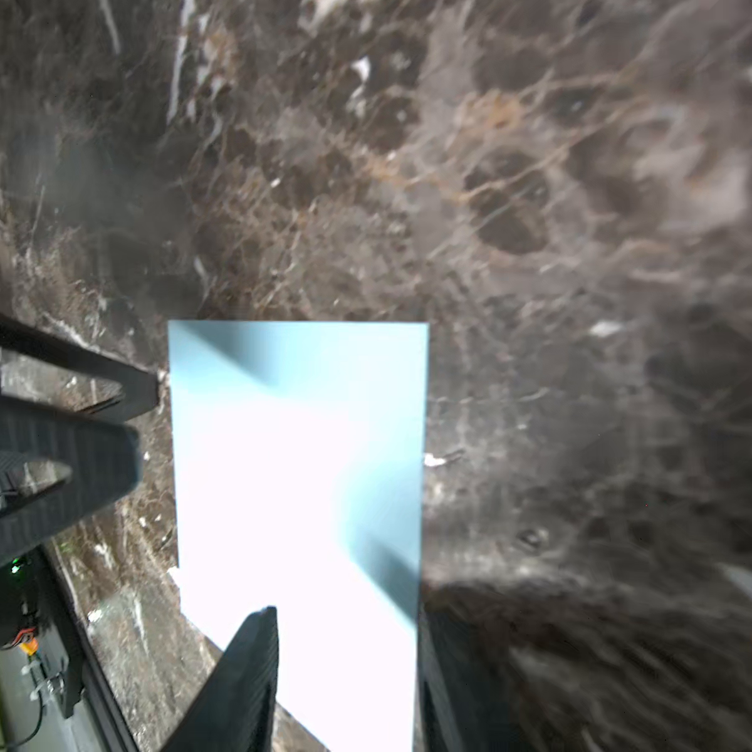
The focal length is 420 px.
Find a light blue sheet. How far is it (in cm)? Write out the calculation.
Location: (296, 398)
Endpoints: (293, 714), (298, 322)
Span in pixels = √((298 − 293)² + (714 − 322)²) = 392 px
True span ≈ 11.7 cm
Depth = focal length × true span / span in pixels = 420 × 11.7 / 392 = 12.5 cm
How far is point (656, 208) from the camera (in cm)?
6.4
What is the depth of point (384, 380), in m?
0.101
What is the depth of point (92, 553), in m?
0.262
